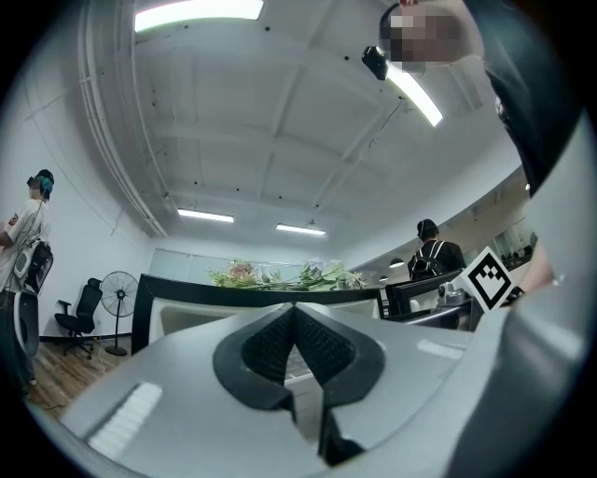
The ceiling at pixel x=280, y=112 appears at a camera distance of 1.913 m.
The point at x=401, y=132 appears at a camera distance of 1.978 m.
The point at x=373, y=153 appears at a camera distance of 2.551 m.
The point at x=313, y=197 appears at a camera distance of 3.886 m.
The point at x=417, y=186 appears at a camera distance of 2.654 m.
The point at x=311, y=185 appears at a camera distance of 3.487 m.
